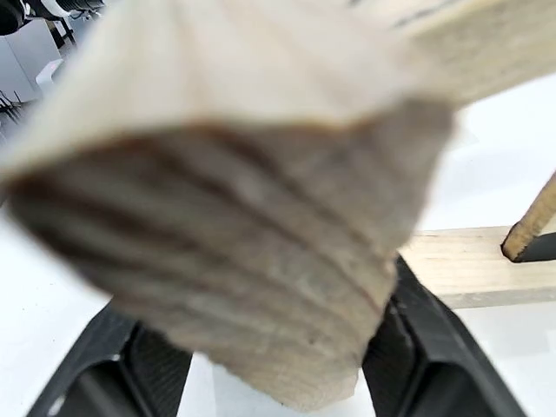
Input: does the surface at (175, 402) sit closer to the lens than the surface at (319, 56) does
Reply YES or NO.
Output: NO
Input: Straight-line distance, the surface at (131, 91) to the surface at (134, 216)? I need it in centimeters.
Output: 1.9 centimetres
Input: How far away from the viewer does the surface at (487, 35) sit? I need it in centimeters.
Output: 4.4 centimetres
